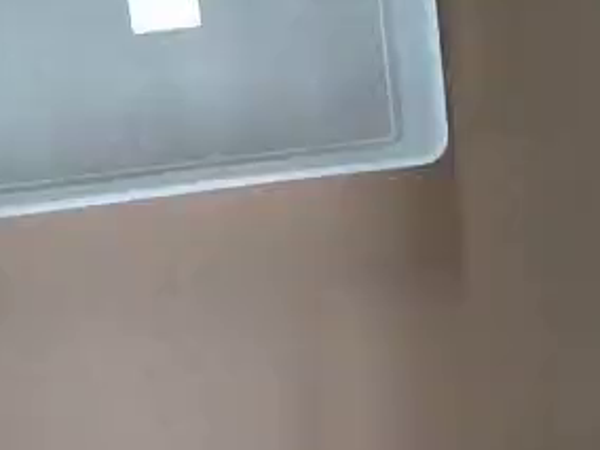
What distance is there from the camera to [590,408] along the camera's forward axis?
0.567 m

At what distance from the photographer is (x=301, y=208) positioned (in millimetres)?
554

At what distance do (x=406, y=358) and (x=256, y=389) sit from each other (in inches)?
4.17

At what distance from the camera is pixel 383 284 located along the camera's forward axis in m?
0.558

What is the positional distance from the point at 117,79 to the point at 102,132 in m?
0.036

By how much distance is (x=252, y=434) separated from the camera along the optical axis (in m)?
0.563

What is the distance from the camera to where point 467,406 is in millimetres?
565

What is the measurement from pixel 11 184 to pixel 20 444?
181 mm

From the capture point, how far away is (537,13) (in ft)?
1.794

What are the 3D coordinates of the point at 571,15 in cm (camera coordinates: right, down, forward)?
(17.7, -13.5, 54.7)

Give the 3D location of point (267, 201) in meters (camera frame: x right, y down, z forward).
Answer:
(-0.022, -0.015, 0.553)

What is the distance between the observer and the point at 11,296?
1.820 feet

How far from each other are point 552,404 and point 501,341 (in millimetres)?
59

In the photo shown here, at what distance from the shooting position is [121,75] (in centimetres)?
55.1

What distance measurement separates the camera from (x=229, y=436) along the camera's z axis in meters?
0.563

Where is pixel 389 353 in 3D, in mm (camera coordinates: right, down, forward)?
(62, 89, 561)

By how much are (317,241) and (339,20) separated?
0.146 metres

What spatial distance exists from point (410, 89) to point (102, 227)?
0.727 ft
